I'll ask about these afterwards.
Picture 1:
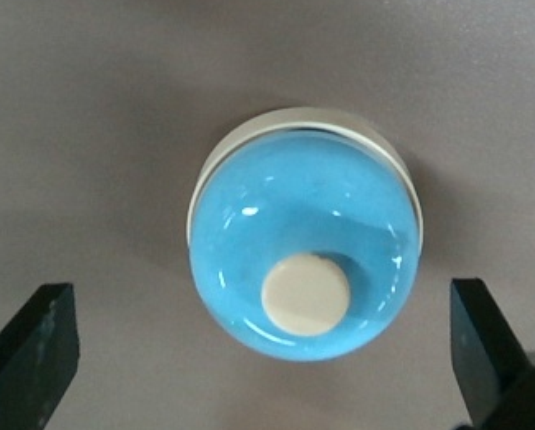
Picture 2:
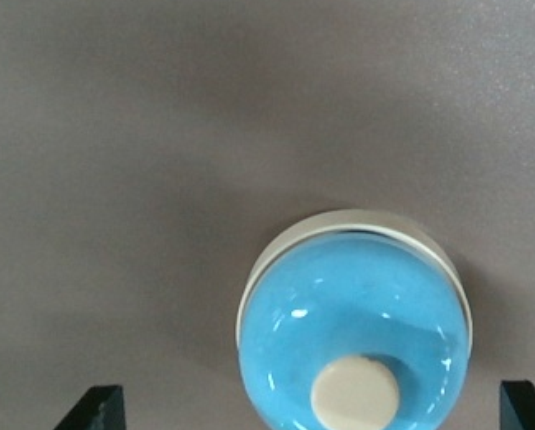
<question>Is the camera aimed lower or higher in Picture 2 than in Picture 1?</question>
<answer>Higher</answer>
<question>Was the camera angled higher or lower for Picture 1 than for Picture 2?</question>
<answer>Lower</answer>
